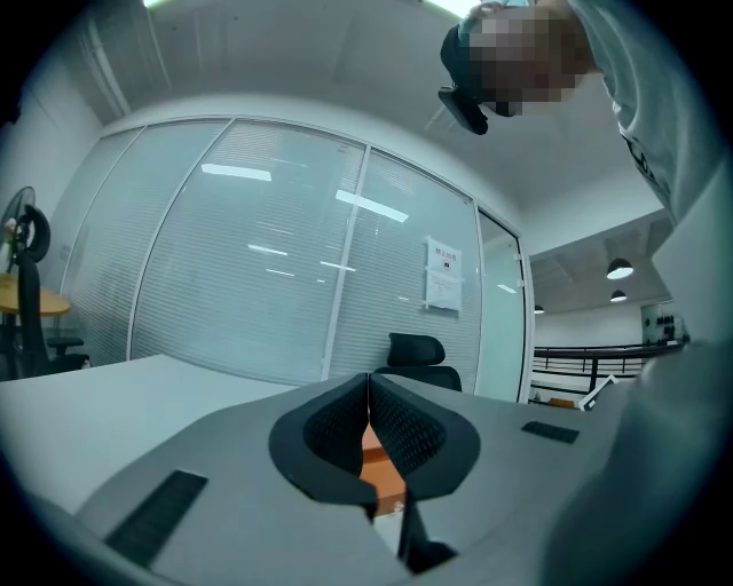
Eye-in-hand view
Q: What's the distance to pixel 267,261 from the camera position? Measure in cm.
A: 77.8 cm
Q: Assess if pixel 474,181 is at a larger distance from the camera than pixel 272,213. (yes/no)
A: yes
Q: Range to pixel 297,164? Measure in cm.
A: 90.0 cm
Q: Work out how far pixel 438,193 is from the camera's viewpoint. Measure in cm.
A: 125.3 cm
